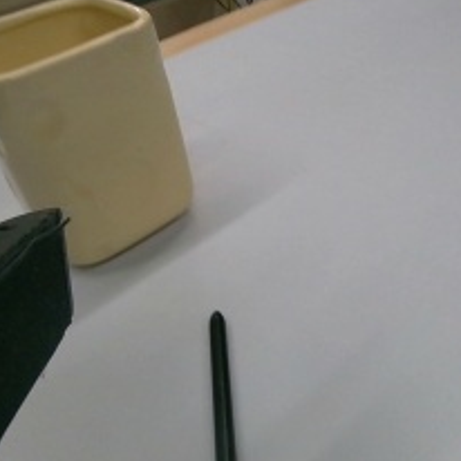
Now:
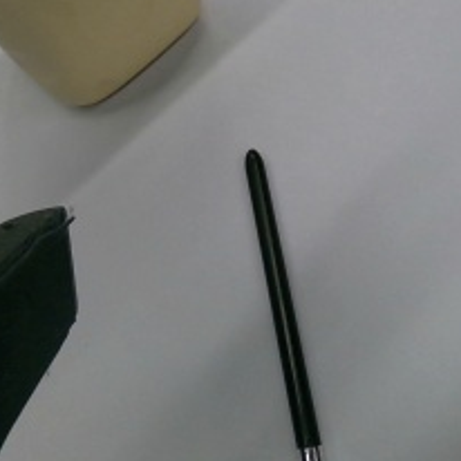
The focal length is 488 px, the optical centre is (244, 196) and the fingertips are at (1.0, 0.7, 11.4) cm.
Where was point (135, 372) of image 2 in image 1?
out of view
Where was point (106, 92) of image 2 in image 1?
[102, 257]
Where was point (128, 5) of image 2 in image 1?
[134, 190]
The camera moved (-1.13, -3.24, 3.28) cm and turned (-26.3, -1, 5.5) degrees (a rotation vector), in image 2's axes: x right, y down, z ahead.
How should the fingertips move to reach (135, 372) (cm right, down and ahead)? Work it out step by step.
Match in image 1: out of view, so can't triangulate
Depth ≈ 16.5 cm
Right of the camera = (x − centre x) × depth / focal length = (135 − 244) × 16.5 / 488 = -3.7 cm
Down from the camera = (y − centre y) × depth / focal length = (372 − 196) × 16.5 / 488 = 6.0 cm
From the fingertips = (right, down, depth) − fingertips = (-3.7, 6.0, 16.5) − (1.0, 0.7, 11.4) = (-4.7, 5.3, 5.1) cm
Would the fingertips close on that exact spot? no
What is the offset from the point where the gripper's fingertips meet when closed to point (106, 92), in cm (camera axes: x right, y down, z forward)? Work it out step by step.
Match in image 1: (102, 257)
Lens distortion: small
With the camera's turn undone = (102, 257) rotated by (26.3, 1, -5.5) degrees = (101, 41)
Disparity in y = 41 − 92 = -51 px
Pixels from centre = 41 − 196 = -155 px
Depth = (focal length × move down − pixels from centre × move ahead) / disparity = (488 × (-3.24) − (-155) × 3.28) / (-51) = (-1581.12 − (-508.4)) / (-51) = -1072.72 / (-51) = 21.0 cm
Right of the camera = (x − centre x) × depth / focal length = (106 − 244) × 21.0 / 488 = -5.9 cm
Down from the camera = (y − centre y) × depth / focal length = (92 − 196) × 21.0 / 488 = -4.5 cm
From the fingertips = (right, down, depth) − fingertips = (-5.9, -4.5, 21.0) − (1.0, 0.7, 11.4) = (-6.9, -5.2, 9.6) cm
Would the fingertips close on that exact spot? no
